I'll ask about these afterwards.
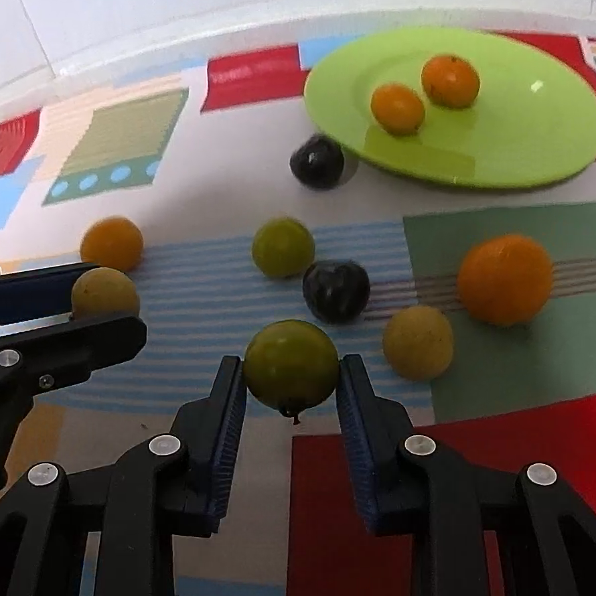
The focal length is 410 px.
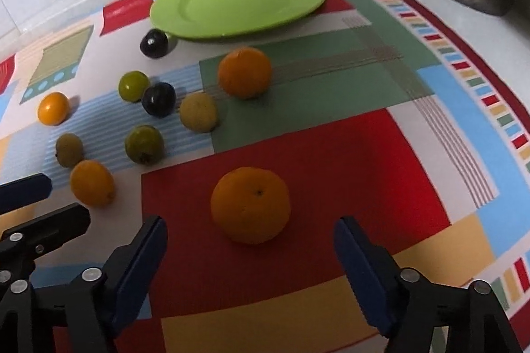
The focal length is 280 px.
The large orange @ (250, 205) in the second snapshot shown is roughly 4.0cm across.
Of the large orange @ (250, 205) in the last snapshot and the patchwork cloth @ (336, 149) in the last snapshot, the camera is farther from the patchwork cloth.
